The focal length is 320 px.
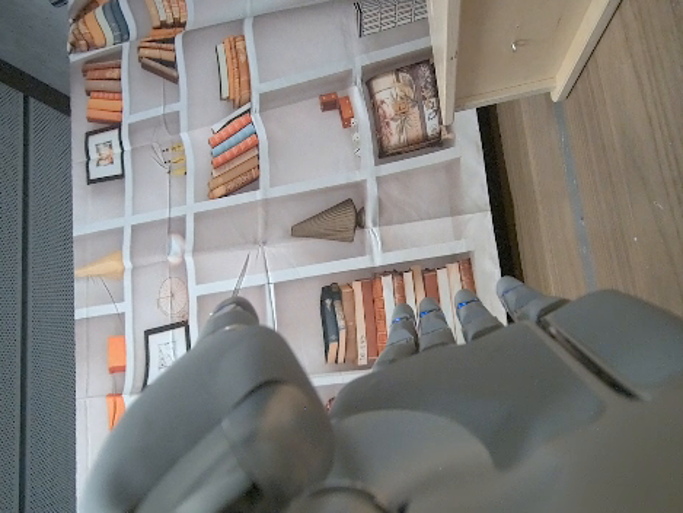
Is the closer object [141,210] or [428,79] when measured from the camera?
[428,79]

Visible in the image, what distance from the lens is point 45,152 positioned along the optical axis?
4.360 ft

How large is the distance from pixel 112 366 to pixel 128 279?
0.504 feet

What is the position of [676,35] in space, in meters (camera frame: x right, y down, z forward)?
(0.175, -0.106, 0.153)

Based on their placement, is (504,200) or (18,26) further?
(18,26)

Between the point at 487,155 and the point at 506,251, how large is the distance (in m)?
0.168

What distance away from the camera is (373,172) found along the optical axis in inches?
22.38

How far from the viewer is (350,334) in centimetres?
52.6

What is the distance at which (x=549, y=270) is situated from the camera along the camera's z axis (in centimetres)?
36.8

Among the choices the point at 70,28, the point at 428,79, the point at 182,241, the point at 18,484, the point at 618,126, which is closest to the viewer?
the point at 618,126

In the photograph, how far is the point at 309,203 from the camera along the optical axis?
0.597 m

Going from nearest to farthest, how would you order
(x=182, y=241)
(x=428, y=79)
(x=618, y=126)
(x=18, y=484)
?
(x=618, y=126) < (x=428, y=79) < (x=182, y=241) < (x=18, y=484)

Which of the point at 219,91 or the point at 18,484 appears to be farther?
the point at 18,484

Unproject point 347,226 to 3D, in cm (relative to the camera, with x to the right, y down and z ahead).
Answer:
(1.4, -4.6, 55.8)

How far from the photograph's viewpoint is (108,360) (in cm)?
66.4

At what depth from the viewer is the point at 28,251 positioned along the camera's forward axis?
125.9cm

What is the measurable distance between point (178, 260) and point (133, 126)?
290mm

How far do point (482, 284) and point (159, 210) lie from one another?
24.38 inches

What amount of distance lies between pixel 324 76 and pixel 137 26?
45.1 cm

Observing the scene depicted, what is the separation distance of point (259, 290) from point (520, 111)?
0.479 m

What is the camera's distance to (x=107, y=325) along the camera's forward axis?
26.68 inches

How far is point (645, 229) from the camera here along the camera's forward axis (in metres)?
0.189

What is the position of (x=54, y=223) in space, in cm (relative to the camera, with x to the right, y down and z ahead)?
(-101.1, -10.3, 129.4)
